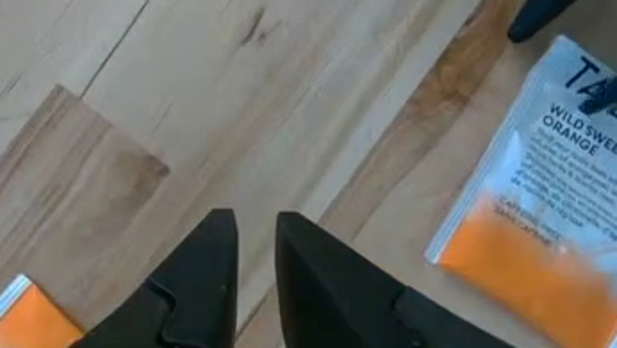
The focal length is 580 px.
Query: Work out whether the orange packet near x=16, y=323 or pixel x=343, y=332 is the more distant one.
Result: the orange packet near x=16, y=323
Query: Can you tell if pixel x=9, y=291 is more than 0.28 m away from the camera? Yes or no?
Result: no
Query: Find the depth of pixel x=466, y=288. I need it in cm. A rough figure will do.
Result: ~18 cm
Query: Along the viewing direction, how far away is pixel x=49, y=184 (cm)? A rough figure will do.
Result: ~16 cm
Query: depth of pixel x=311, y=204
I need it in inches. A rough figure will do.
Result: ~7 in
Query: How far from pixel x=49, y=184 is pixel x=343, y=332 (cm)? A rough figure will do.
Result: ~12 cm
